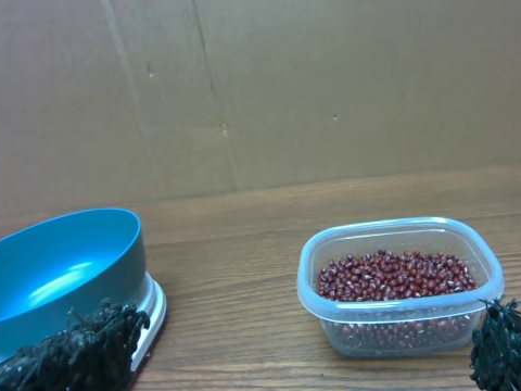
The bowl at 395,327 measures 0.15 m across.
